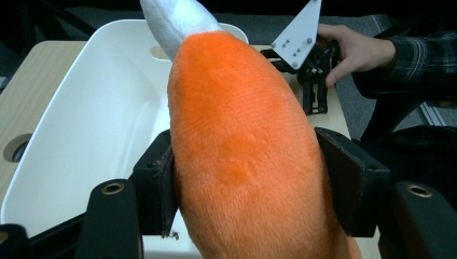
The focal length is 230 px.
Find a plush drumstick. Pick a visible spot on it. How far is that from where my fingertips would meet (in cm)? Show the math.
Where the fingertips would meet: at (248, 145), depth ~ 11.4 cm
Plush drumstick: at (241, 157), depth ~ 7.0 cm
Ahead = object depth - fingertip depth = 7.0 - 11.4 = -4.4 cm
Right of the fingertips ~ -0.6 cm
Down from the fingertips ~ 0.1 cm
Straight-line distance = sqrt(ahead**2 + right**2 + down**2) = sqrt((-4.4)**2 + (-0.6)**2 + 0.1**2) = 4.4 cm
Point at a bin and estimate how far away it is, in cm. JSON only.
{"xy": [92, 124], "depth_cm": 27.7}
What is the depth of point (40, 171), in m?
0.200
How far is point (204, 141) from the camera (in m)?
0.073
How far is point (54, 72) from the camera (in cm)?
43.0
